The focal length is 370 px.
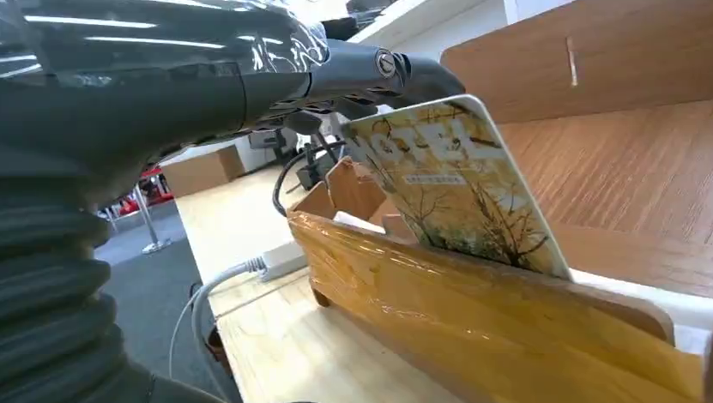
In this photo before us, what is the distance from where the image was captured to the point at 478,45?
0.234m

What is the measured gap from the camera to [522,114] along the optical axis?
0.227m

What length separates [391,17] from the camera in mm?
598

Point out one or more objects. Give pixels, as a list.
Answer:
- card (457, 189)

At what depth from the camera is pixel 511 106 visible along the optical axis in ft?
0.758

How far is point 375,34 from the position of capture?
66.9 centimetres

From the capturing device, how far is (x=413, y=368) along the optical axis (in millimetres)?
160

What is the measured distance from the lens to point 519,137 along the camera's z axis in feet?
0.723

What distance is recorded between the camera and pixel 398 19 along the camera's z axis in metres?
0.598
